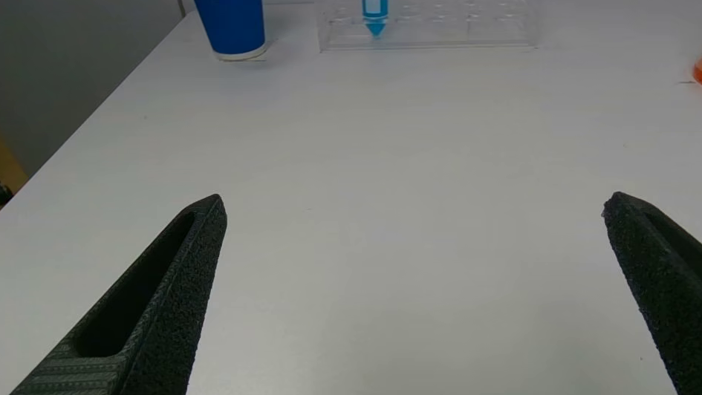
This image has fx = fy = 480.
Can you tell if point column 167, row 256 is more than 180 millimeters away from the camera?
No.

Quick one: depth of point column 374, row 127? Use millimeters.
419 millimeters.

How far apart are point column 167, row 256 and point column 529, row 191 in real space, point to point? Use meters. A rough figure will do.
0.29 meters.

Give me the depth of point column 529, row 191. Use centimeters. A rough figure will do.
33 centimeters.

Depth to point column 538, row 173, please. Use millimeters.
350 millimeters.

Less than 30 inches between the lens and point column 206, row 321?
Yes.

